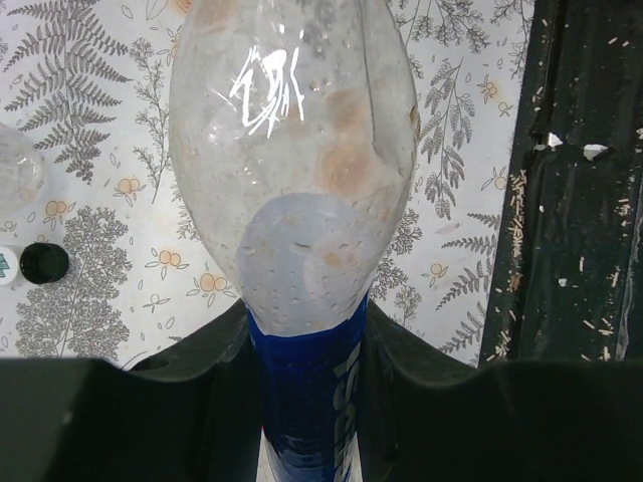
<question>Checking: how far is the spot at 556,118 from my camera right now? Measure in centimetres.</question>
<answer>26.9 cm</answer>
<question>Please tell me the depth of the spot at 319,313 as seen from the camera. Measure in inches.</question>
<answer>3.2 in</answer>
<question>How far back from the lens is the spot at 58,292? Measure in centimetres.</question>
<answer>29.4 cm</answer>
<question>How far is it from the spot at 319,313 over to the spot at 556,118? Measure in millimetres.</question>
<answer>270 mm</answer>
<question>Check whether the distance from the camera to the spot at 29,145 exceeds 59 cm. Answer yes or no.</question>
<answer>No</answer>
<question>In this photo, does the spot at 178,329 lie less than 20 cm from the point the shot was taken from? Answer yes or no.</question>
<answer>No</answer>
